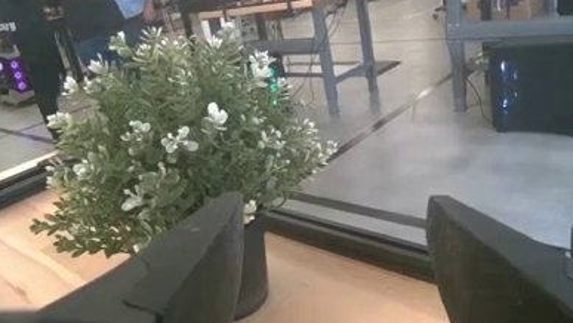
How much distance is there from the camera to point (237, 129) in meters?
0.312

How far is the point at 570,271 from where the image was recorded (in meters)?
0.071

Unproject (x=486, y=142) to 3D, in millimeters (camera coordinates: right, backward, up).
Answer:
(1092, -2601, 102)

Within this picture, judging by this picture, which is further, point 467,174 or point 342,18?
point 342,18

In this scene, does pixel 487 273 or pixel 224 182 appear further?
pixel 224 182

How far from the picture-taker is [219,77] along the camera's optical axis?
0.309 meters

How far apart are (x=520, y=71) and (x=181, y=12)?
7.288 feet

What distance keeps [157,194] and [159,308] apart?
0.797 ft

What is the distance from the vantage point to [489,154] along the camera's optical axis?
2460 millimetres

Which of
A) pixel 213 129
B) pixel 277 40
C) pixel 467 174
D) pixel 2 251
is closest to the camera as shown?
pixel 213 129

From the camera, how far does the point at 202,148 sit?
0.297 metres

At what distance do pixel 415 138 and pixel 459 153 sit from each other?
34.1cm

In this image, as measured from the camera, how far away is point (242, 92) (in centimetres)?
31.4

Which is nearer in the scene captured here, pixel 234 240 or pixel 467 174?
pixel 234 240

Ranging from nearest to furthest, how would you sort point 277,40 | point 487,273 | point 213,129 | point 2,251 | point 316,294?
point 487,273
point 213,129
point 316,294
point 2,251
point 277,40

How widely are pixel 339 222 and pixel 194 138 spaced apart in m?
0.209

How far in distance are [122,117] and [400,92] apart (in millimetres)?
3283

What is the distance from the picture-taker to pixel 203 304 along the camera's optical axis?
7.5cm

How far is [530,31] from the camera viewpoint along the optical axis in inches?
103.91

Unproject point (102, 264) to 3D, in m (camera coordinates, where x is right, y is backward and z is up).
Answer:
(-0.190, -0.503, -0.106)

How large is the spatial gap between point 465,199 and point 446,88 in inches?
63.55

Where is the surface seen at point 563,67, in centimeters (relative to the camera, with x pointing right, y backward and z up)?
(143.0, -242.9, 48.5)

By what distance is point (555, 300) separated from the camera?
0.064 meters
